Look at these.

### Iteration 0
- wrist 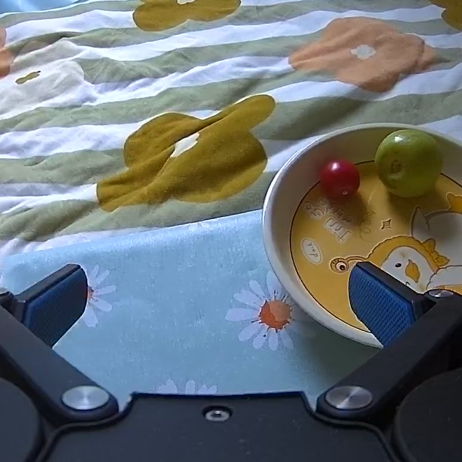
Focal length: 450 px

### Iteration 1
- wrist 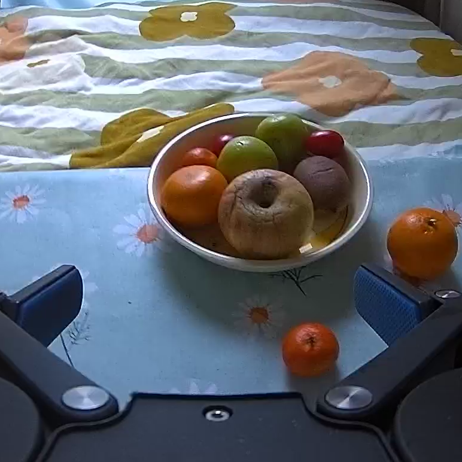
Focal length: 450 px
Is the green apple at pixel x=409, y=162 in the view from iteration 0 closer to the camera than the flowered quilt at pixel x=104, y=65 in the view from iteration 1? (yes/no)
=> Yes.
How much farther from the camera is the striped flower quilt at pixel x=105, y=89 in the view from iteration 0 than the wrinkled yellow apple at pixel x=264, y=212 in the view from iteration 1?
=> 54.0cm.
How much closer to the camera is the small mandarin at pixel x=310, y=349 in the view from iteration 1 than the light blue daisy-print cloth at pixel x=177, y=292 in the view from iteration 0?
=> 4.3cm.
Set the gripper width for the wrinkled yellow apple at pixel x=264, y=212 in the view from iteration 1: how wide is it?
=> ~7.2cm.
